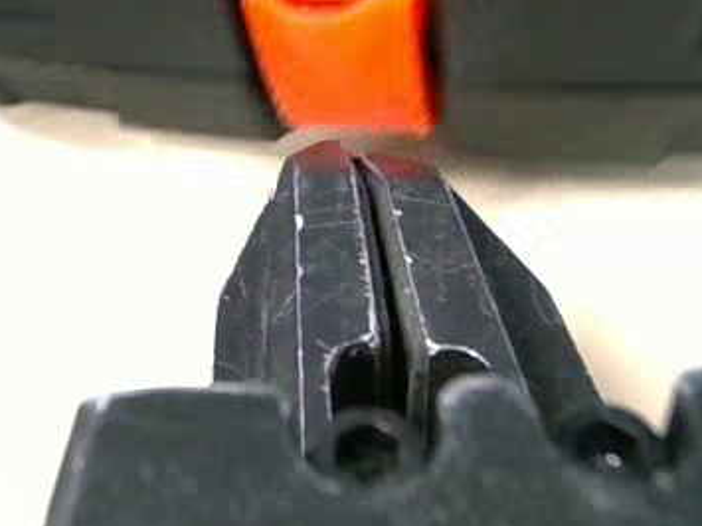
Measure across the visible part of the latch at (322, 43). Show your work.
Actual size ≈ 2.9 cm
Edges: (250, 44), (430, 42)
Size in pixels = √((430 - 250)² + (44 - 42)²) = 180 px
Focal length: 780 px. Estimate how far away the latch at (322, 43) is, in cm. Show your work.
Distance from the camera = focal length × actual size / size in pixels = 780 × 2.9 / 180 = 12.6 cm
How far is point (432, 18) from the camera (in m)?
0.12
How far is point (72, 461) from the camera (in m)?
0.05
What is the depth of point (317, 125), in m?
0.14
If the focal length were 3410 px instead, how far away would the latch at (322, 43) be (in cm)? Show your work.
Distance from the camera = focal length × actual size / size in pixels = 3410 × 2.9 / 180 = 54.9 cm
